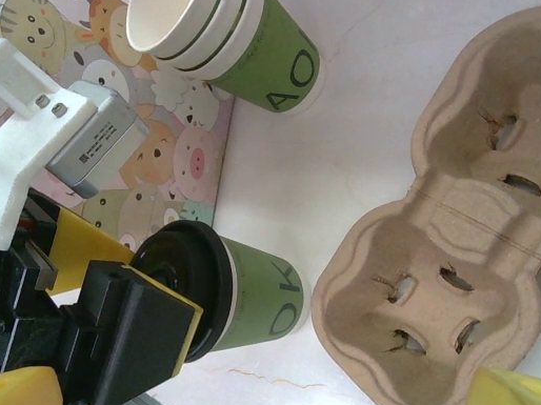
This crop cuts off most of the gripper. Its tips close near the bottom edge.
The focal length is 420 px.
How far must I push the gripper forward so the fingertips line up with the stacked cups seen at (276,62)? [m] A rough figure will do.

The stacked cups seen at (276,62): 0.25 m.

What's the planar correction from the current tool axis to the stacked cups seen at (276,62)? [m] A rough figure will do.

Shift 0.01 m to the right and 0.05 m up.

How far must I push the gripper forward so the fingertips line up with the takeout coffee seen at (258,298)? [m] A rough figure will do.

The takeout coffee seen at (258,298): 0.14 m.

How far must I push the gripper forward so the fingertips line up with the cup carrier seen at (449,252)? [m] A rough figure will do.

The cup carrier seen at (449,252): 0.11 m.

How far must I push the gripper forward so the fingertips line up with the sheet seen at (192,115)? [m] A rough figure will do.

The sheet seen at (192,115): 0.31 m.

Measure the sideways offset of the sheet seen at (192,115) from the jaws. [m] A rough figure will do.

Estimate: 0.06 m to the left.

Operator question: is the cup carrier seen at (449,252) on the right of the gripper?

yes

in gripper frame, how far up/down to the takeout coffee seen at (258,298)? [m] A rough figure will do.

It's 0.07 m down in the gripper's frame.

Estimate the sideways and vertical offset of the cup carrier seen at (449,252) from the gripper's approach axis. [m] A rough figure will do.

To center the cup carrier seen at (449,252) on the tool axis, the gripper moves 0.09 m to the right and 0.03 m down.

